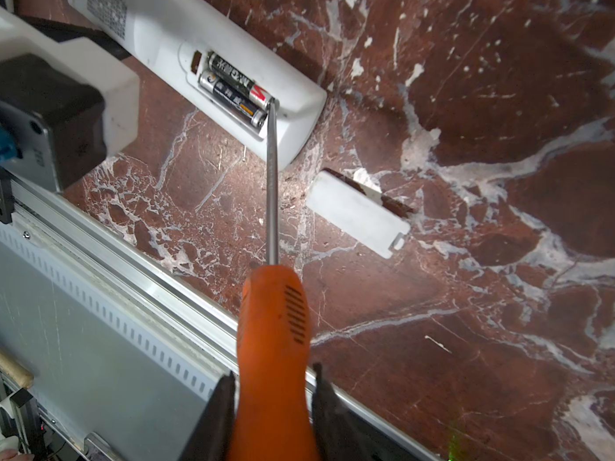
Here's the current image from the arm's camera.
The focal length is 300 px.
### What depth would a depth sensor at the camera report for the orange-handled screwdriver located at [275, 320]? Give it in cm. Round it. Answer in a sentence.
The depth is 8 centimetres.

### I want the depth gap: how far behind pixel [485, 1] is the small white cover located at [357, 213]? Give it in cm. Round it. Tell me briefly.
About 4 centimetres.

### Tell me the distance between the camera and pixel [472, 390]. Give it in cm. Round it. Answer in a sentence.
It's roughly 21 centimetres from the lens.

